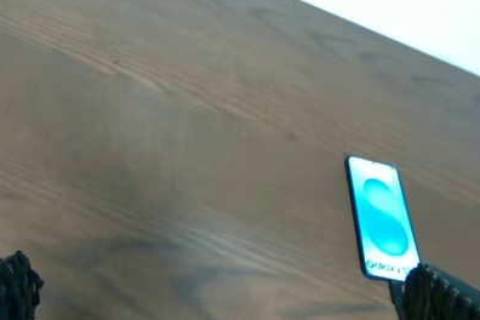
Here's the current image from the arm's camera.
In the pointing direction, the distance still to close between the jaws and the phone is 32 cm.
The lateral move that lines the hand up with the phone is 19 cm to the right.
